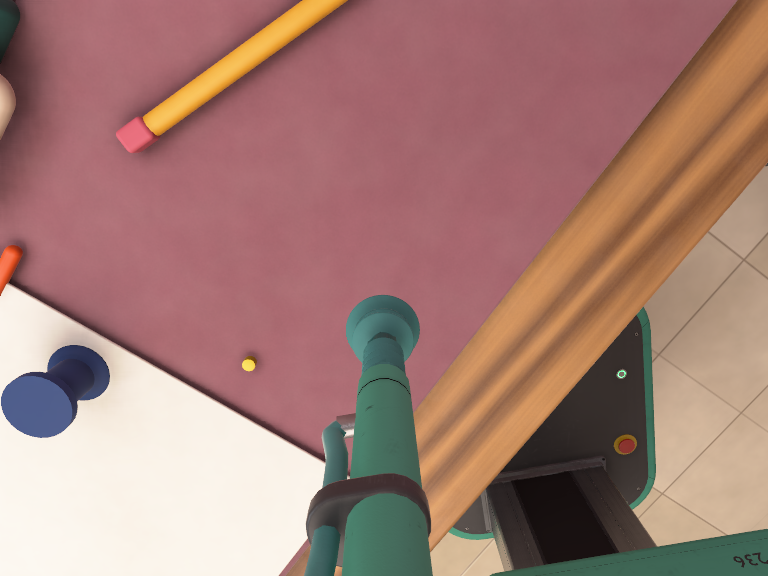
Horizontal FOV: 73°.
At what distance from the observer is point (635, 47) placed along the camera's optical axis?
1.363 feet

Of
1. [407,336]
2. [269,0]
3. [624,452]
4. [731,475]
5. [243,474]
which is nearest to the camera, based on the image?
[407,336]

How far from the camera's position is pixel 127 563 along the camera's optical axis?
1.774 ft

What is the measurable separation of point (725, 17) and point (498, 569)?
4.911 ft

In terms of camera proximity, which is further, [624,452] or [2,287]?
[624,452]

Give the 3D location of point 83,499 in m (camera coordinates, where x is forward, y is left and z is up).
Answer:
(0.517, 0.300, -0.211)

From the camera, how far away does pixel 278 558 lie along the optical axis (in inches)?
21.39

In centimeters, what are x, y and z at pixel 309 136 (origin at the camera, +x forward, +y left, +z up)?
(42.9, 6.2, 12.6)

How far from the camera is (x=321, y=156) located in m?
0.434

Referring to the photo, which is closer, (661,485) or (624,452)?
(624,452)

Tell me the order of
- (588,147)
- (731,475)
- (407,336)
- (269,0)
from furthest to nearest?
1. (731,475)
2. (588,147)
3. (269,0)
4. (407,336)

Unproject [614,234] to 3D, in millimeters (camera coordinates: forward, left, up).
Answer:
(467, -208, 48)

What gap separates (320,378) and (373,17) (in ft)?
1.032

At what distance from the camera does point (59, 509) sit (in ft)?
1.706

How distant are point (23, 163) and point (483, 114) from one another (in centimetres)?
38.4

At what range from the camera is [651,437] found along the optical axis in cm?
108.3

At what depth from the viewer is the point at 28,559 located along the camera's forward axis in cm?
53.7

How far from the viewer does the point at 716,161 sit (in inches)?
17.73

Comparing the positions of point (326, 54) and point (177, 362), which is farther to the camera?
point (177, 362)

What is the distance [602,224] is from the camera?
0.464 meters

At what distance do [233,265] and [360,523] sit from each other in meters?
0.382

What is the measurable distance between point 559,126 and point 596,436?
0.839m

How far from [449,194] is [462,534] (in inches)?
37.16
